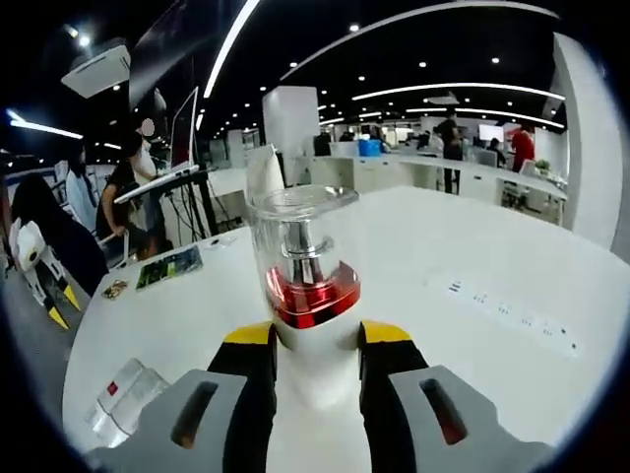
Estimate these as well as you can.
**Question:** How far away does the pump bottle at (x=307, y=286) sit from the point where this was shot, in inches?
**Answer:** Roughly 3.1 inches.

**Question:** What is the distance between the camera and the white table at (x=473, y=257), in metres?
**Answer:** Roughly 0.293 metres from the viewpoint.

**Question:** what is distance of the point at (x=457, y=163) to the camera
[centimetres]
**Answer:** I'd estimate 218.9 centimetres.

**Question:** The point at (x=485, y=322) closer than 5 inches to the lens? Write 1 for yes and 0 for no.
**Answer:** 0

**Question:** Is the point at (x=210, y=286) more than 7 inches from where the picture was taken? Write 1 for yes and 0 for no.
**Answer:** 1

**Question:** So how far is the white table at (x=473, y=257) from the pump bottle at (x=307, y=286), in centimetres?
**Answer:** Close to 35.6 centimetres.

